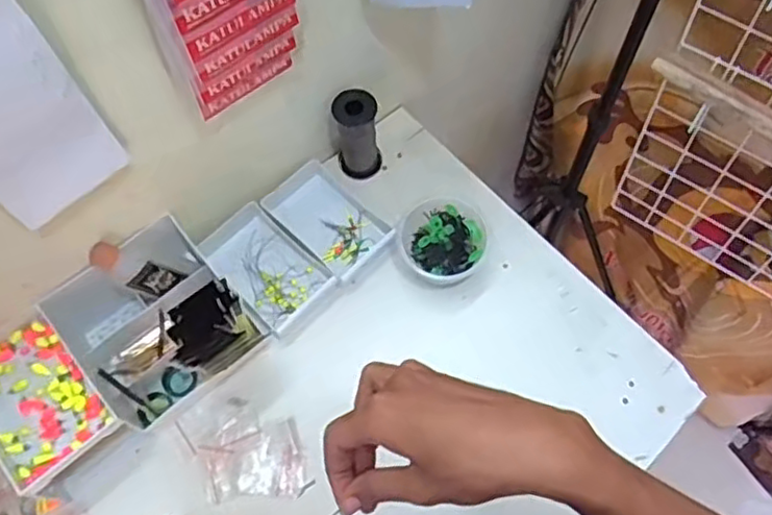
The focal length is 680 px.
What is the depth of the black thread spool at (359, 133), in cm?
78.1
